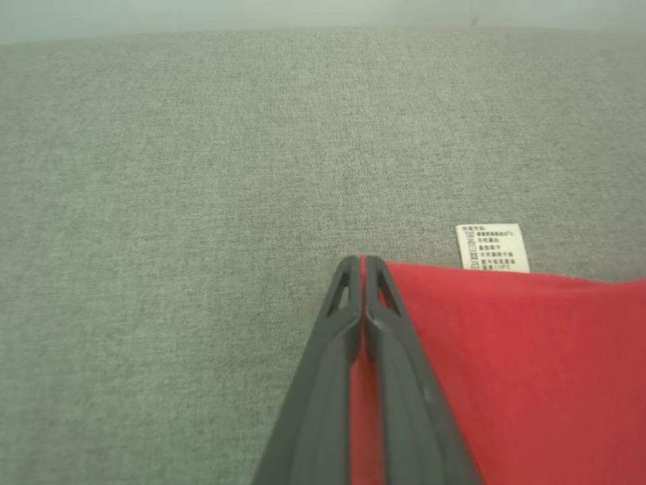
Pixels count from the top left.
Depth reading at the surface at column 470, row 161? Answer in cm.
Answer:
14.0
Depth of the white care label from the viewer? Answer in cm.
Answer:
12.0
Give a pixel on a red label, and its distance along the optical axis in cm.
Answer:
Not found.
